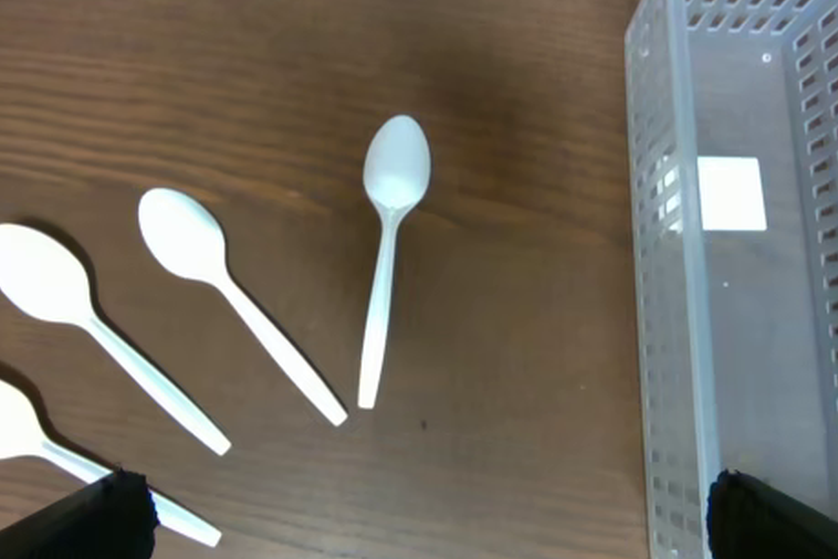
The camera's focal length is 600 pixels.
[request] To line up with the white spoon located at <178, 223>, should the gripper head left or head right?
[reply] left
[request] Answer up or down. In the frame, which way is the white container located at <818, 348> from the white spoon located at <178, 223>?
[reply] down
[request] Picture the camera frozen in place: which way must the white container located at <818, 348> move to reach the horizontal centre of the image?
[reply] left
